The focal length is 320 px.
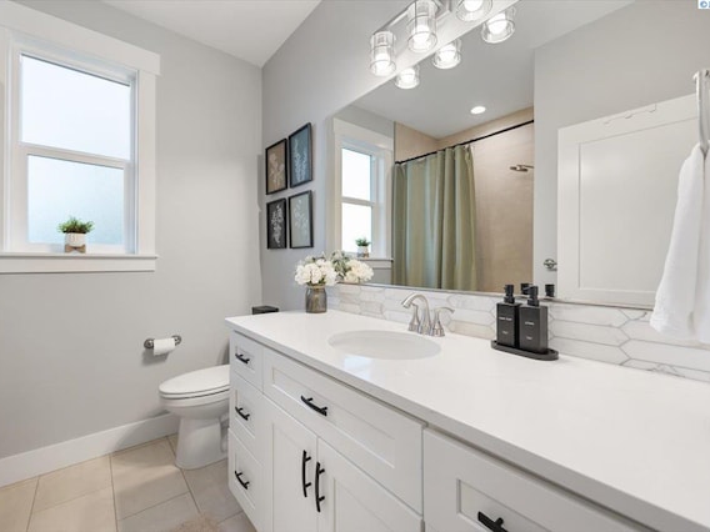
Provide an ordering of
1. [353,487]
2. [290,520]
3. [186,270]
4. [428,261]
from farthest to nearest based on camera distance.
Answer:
[186,270]
[428,261]
[290,520]
[353,487]

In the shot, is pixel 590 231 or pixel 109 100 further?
pixel 109 100

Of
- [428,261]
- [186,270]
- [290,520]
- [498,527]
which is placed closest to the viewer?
[498,527]

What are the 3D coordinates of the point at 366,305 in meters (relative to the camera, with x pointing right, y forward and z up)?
(0.06, 1.63, -0.20)

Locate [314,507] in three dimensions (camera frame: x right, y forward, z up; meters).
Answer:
(-0.12, 0.91, -0.69)

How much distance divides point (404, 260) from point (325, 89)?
3.73ft

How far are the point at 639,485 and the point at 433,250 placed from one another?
3.29ft

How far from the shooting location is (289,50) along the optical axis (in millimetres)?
2196

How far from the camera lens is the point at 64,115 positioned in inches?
72.7

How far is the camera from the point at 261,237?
8.25 feet

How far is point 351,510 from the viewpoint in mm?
796

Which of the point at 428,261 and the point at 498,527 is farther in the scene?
the point at 428,261

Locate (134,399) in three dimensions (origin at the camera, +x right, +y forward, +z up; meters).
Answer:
(-1.38, 1.98, -0.83)

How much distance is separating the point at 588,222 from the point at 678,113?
0.30 meters

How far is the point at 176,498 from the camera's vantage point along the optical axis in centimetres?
152

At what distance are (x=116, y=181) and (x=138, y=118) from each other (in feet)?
1.39

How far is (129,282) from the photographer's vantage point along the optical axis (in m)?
1.96

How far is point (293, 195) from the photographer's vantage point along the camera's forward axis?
2167 millimetres

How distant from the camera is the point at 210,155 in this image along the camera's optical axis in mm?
2270

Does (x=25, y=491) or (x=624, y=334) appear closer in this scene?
(x=624, y=334)

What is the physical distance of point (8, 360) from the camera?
1.62 meters

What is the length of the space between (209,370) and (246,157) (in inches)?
60.9

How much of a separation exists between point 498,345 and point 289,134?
1.88 meters
